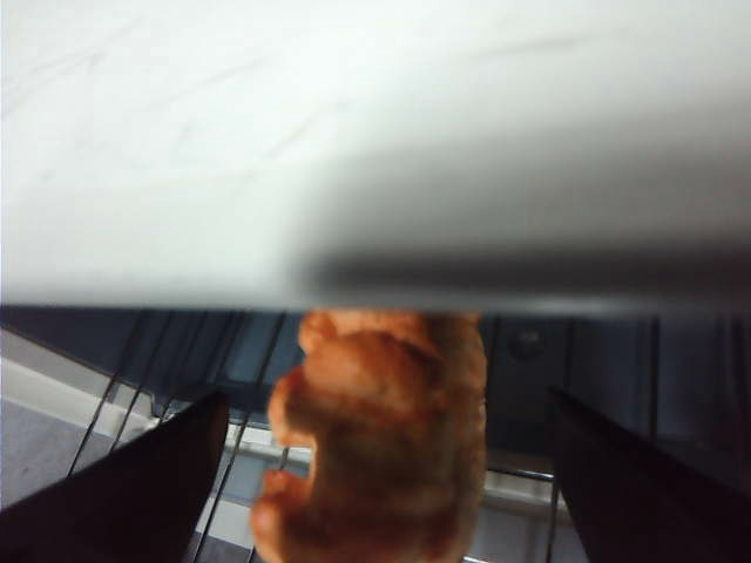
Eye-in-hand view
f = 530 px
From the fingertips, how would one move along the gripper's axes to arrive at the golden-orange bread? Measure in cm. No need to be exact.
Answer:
left by 0 cm / up by 2 cm / back by 2 cm
